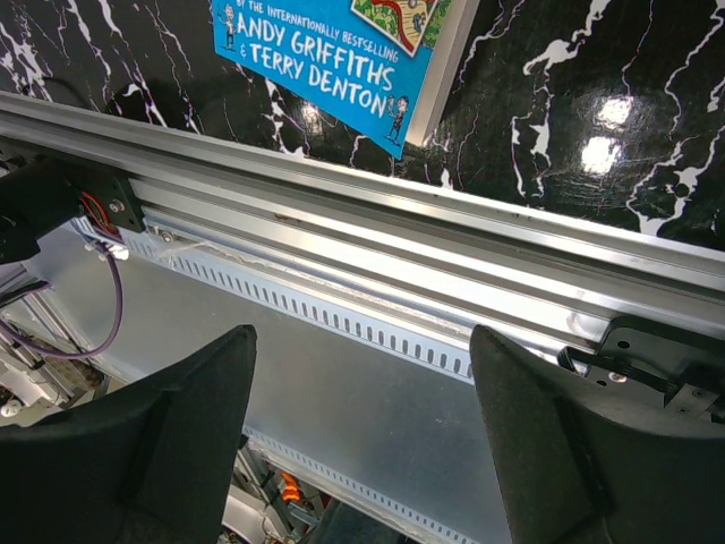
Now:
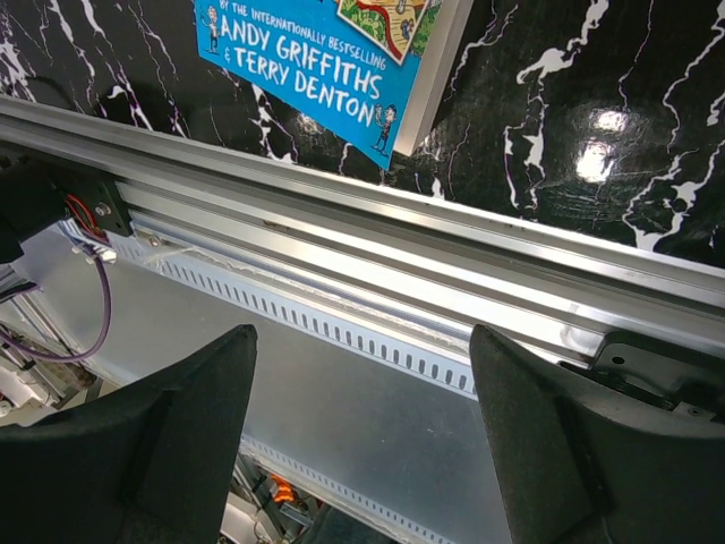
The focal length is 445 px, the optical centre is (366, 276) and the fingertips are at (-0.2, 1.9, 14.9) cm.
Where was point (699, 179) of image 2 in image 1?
[700, 164]
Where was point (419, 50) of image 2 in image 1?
[431, 42]
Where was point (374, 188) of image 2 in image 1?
[384, 180]
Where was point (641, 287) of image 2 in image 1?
[646, 273]
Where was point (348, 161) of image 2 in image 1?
[359, 154]
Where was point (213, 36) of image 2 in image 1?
[229, 33]
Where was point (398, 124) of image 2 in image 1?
[410, 114]
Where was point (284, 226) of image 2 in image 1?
[296, 219]
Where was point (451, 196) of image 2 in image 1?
[459, 186]
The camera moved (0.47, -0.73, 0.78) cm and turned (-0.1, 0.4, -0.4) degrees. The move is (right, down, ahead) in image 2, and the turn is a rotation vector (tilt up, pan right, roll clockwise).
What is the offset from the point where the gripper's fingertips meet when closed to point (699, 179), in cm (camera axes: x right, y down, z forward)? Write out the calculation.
In image 1: (700, 164)
Lens distortion: small
Corrected for the turn = (700, 164) rotated by (0.1, -0.4, 0.4) degrees = (696, 166)
Shift in y = 166 - 179 = -13 px
Pixels from centre = 166 - 276 = -110 px
Depth = (focal length * move down - pixels from centre * move ahead) / shift = (445 * (-0.73) - (-110) * 0.78) / (-13) = (-324.85 - (-85.8)) / (-13) = -239.05 / (-13) = 18.4 cm
Right of the camera: about 14.0 cm
Down from the camera: about -4.1 cm
From the fingertips = (right, down, depth) - fingertips = (14.0, -4.1, 18.4) - (-0.2, 1.9, 14.9) = (14.2, -6.0, 3.5) cm
Would closing now pinch that exact spot? no
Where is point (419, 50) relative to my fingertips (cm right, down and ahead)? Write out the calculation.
In image 1: (431, 42)
Lens distortion: small, but there's too little parallax to triangulate reliably
Depth by eye: about 16.3 cm
Right of the camera = (x - centre x) * depth / focal length = (419 - 366) * 16.3 / 445 = 1.9 cm
Down from the camera = (y - centre y) * depth / focal length = (50 - 276) * 16.3 / 445 = -8.3 cm
From the fingertips = (right, down, depth) - fingertips = (1.9, -8.3, 16.3) - (-0.2, 1.9, 14.9) = (2.1, -10.2, 1.4) cm
Would closing now pinch that exact spot? no
